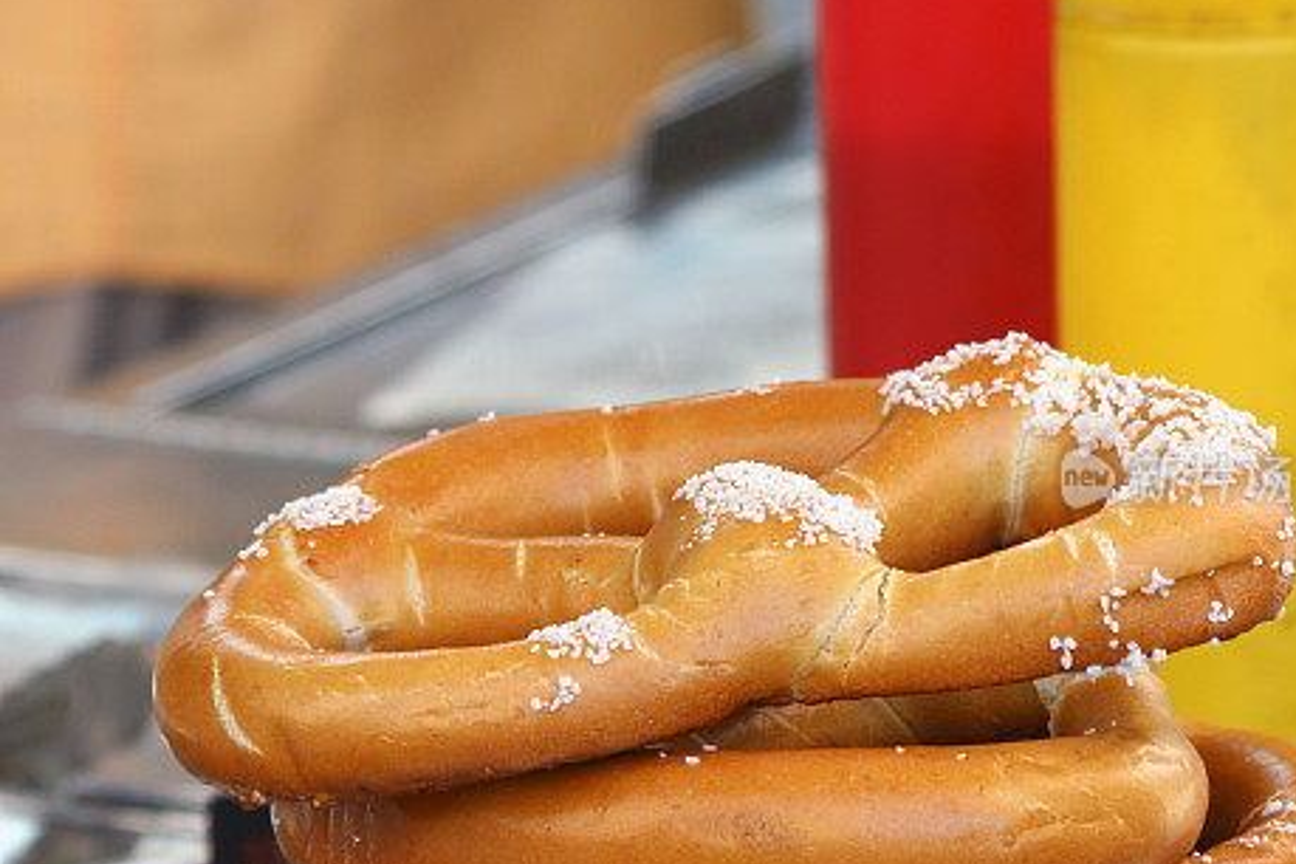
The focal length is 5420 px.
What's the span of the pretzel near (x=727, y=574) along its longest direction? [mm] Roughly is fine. 187 millimeters
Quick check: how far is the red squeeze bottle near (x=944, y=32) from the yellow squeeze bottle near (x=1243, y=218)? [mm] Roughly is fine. 135 millimeters
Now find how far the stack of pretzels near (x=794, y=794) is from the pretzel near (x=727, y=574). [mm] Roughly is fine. 38 millimeters
